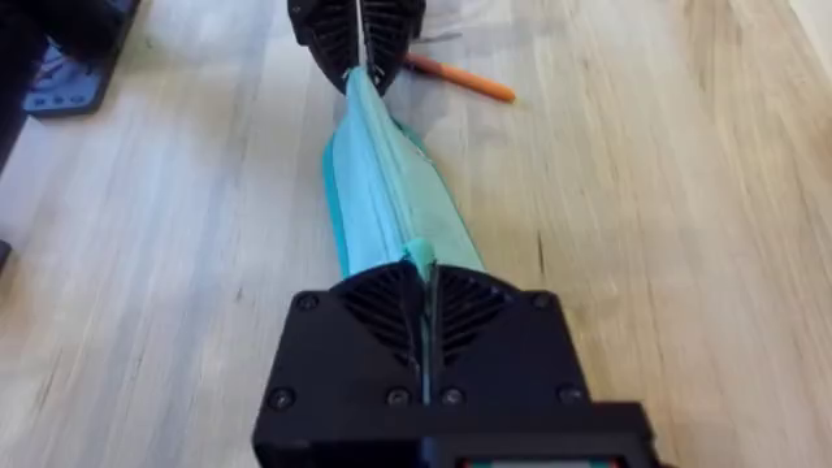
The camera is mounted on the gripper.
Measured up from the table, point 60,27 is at 3.7 centimetres.
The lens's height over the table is 30.5 centimetres.
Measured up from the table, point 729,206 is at 0.0 centimetres.
